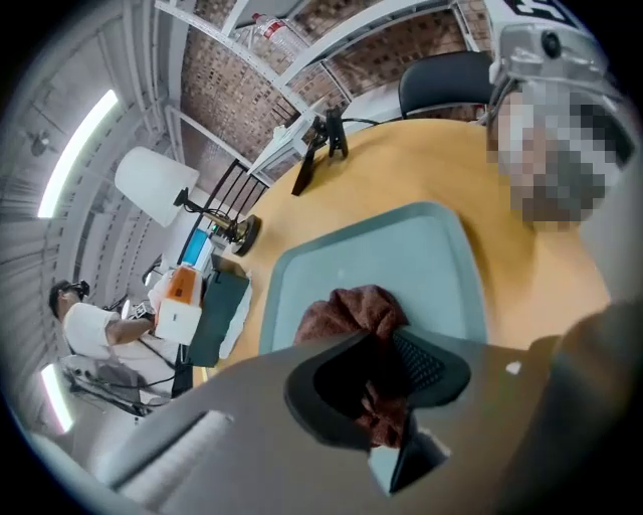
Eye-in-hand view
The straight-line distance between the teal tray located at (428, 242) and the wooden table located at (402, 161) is 13.7 cm.
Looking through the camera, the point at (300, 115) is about 105.2 cm away.
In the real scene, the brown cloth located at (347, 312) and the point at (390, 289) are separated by 4.6 cm, point to point.
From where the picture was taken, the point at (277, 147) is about 91.0 cm away.
